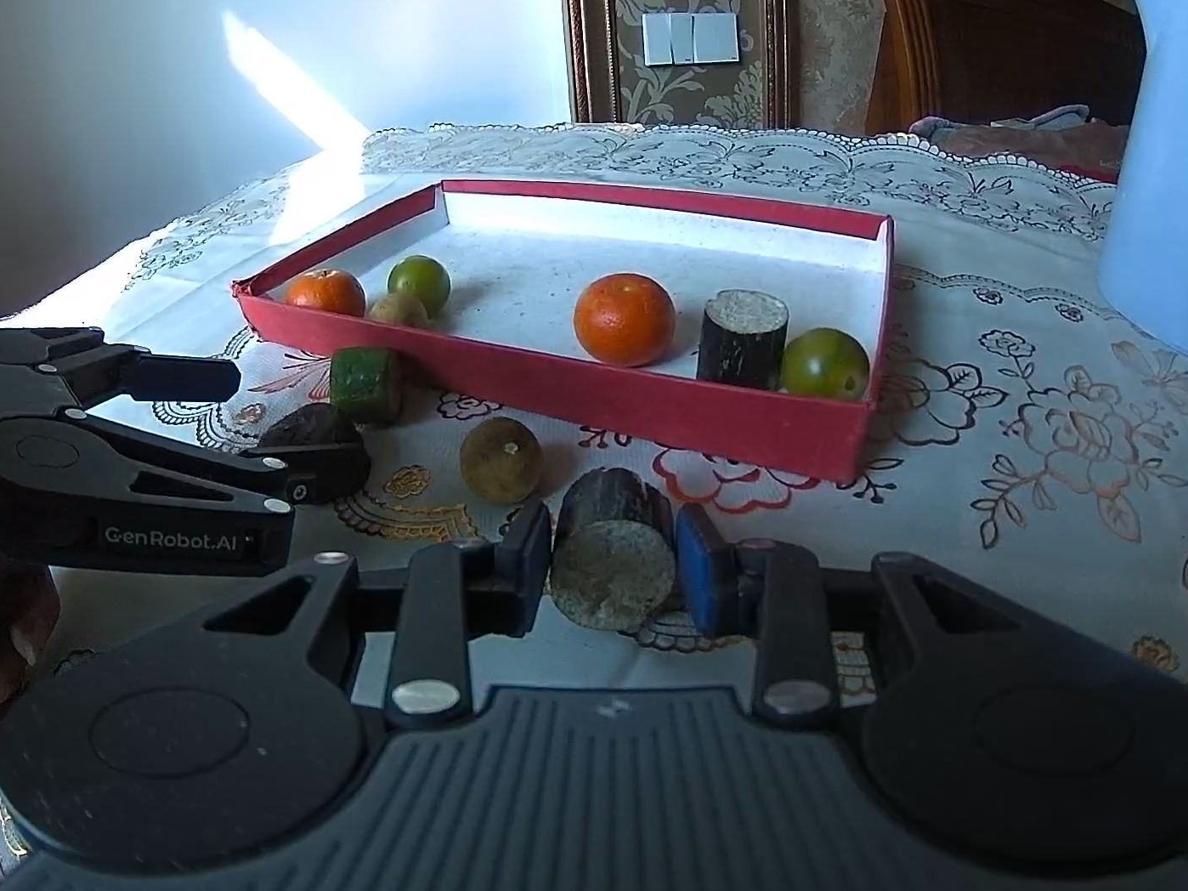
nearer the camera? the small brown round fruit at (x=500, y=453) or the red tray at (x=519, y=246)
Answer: the small brown round fruit
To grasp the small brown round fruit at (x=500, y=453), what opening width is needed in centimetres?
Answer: approx. 3 cm
